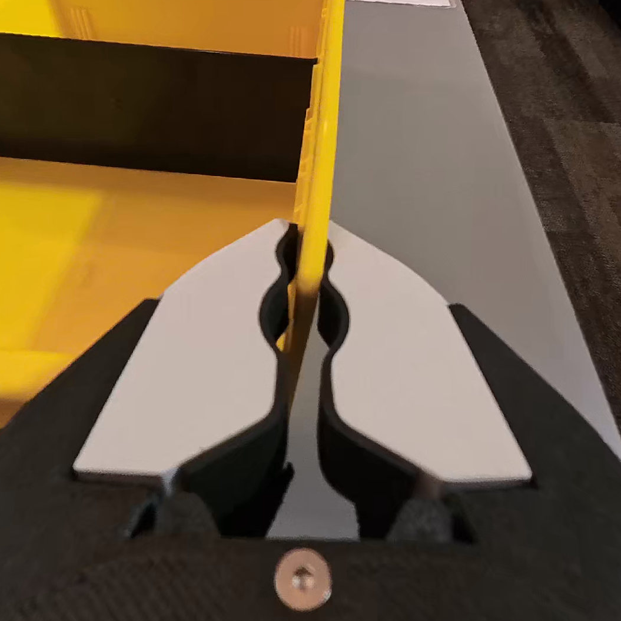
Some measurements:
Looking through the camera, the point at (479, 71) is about 33.4 cm away.
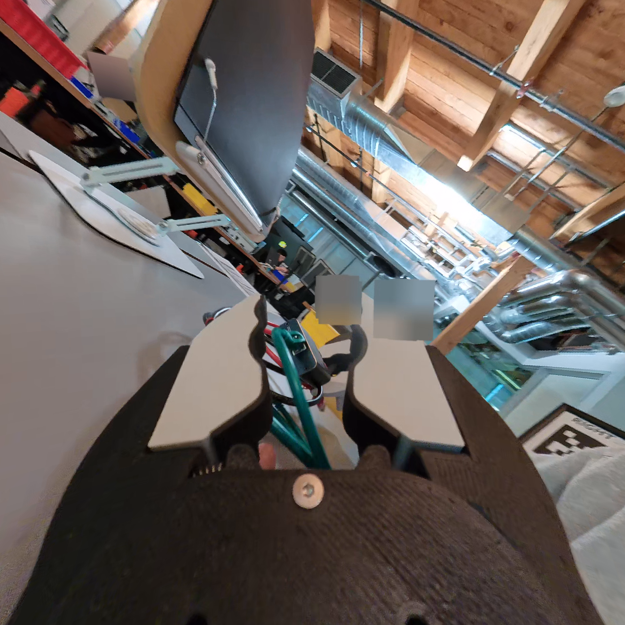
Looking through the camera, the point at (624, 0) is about 158.5 cm away.
